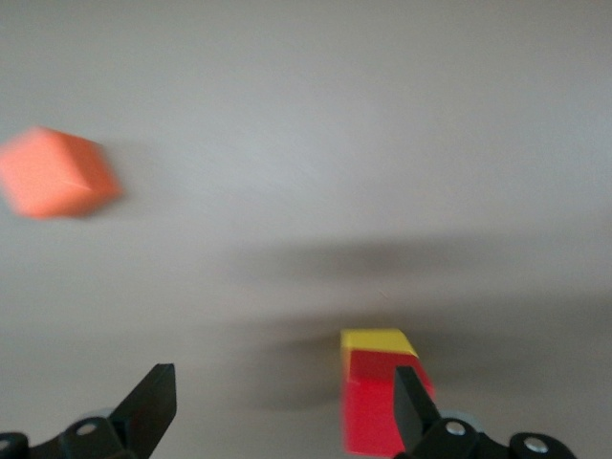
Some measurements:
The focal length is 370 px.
Estimate how far from the lens the spot at pixel [276, 336] is. In cm, please. A rough figure will do. Digits only.

31

Estimate depth: the spot at pixel [313, 114]. In cm, please. A rough figure will do. Digits only.

29

If I'm looking through this camera, how far away is the spot at pixel [333, 244]? In cm, please. A rough figure will do. Digits only.

30

what is distance of the spot at pixel [494, 337] to the camera
In cm, please. A rough figure will do. Digits only.

31

What's the z-distance of the spot at pixel [45, 118] from the camera? In cm, please. A rough figure will do. Digits only.

30

Work out how far the spot at pixel [494, 337] is from the spot at pixel [313, 114]. In cm, please. A rough figure will do. Digits only.

24

Distance of the spot at pixel [304, 40] from the lens? In cm, please. A rough figure will do. Digits only.

29

